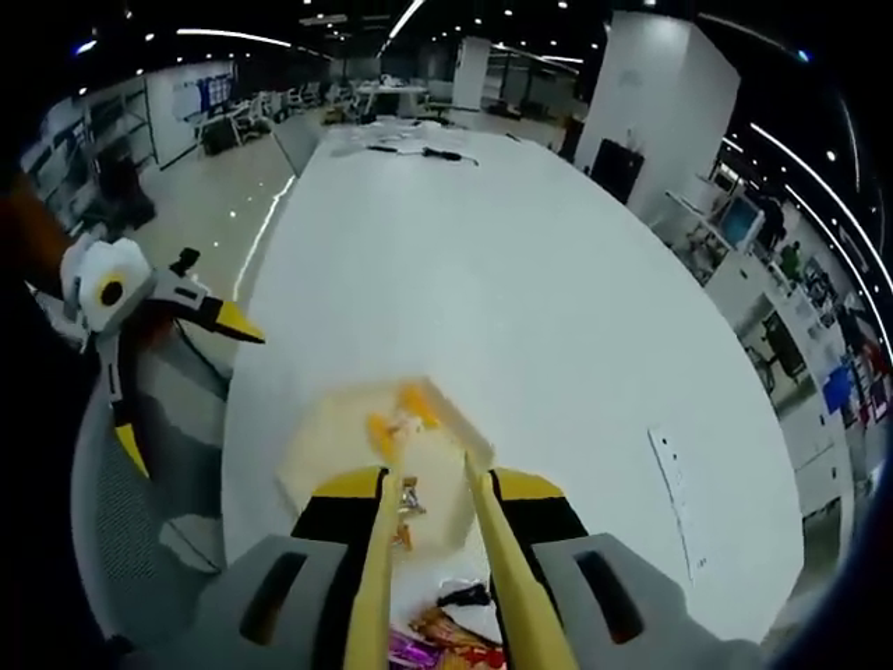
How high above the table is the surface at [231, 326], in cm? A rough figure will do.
15 cm.
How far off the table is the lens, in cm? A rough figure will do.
32 cm.
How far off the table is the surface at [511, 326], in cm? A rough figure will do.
0 cm.
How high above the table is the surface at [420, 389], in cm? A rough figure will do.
3 cm.
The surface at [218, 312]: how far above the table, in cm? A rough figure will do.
16 cm.
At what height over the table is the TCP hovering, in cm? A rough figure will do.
19 cm.
